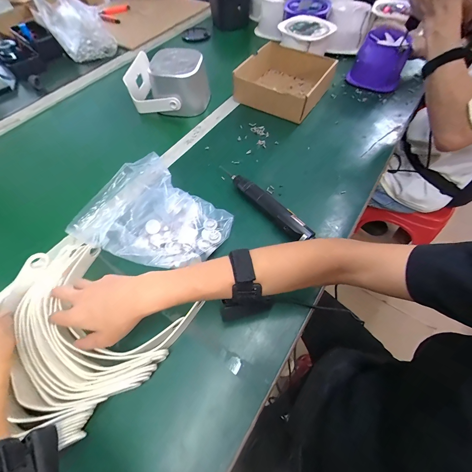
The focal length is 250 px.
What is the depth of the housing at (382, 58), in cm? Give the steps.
Endpoints: (394, 26), (368, 90)
Actual size ~ 19.0 cm
Apparent size = sqrt((394 - 368)**2 + (90 - 26)**2) = 69 px
Distance from the camera = focal length * actual size / apparent size = 250 * 19.0 / 69 = 68.8 cm
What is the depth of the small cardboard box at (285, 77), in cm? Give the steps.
Endpoints: (239, 64), (324, 94)
Actual size ~ 23.9 cm
Apparent size = sqrt((324 - 239)**2 + (94 - 64)**2) = 90 px
Distance from the camera = focal length * actual size / apparent size = 250 * 23.9 / 90 = 66.4 cm
